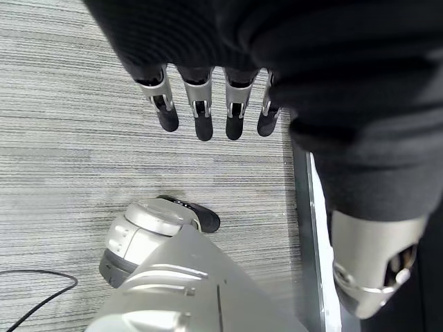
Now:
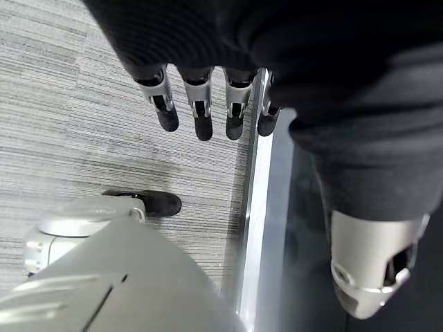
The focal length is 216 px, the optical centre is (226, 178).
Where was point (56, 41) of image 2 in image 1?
hidden
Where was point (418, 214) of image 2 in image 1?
on the gripper
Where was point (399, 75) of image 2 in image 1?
on the gripper
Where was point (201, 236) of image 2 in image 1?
[263, 190]
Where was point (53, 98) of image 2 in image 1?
[128, 86]
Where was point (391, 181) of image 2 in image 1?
on the gripper
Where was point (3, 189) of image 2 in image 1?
[103, 165]
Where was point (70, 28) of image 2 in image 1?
hidden
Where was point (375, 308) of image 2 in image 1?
on the gripper
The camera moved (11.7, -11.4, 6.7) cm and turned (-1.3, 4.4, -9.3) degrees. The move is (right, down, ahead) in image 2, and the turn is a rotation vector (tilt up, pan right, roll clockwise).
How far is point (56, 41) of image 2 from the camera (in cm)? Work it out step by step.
Same point in image 1: hidden, so can't triangulate
Depth ≈ 46.1 cm
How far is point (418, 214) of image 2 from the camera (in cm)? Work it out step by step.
Same point in image 1: it moves with the camera, so can't triangulate
Depth ≈ 5.8 cm
